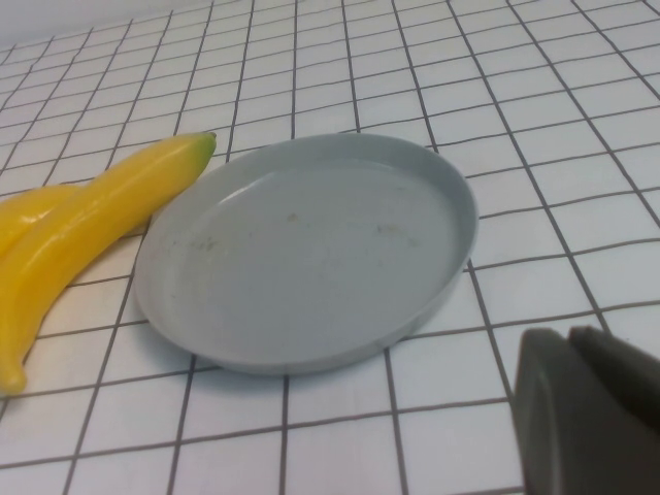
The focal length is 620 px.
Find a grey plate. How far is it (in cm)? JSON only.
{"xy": [317, 248], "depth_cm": 34.3}
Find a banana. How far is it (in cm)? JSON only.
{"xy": [125, 195], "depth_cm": 36.1}
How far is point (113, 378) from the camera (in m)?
0.30
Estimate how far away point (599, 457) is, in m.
0.08
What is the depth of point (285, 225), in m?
0.36
